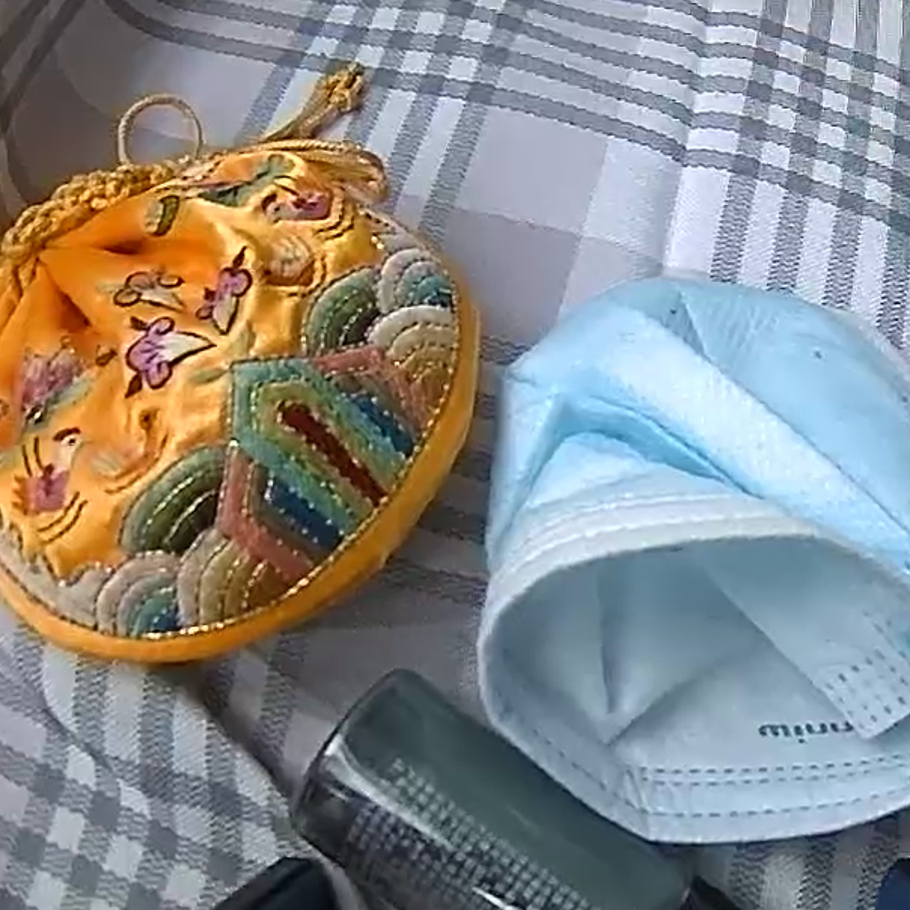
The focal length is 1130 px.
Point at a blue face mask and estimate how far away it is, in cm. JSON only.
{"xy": [738, 546], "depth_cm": 13.9}
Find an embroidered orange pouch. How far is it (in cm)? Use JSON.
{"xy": [204, 425], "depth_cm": 13.0}
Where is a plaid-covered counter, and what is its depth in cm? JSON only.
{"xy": [889, 109], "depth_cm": 21.8}
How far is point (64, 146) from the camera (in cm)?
18.9
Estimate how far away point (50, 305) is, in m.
0.145
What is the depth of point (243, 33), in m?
0.210
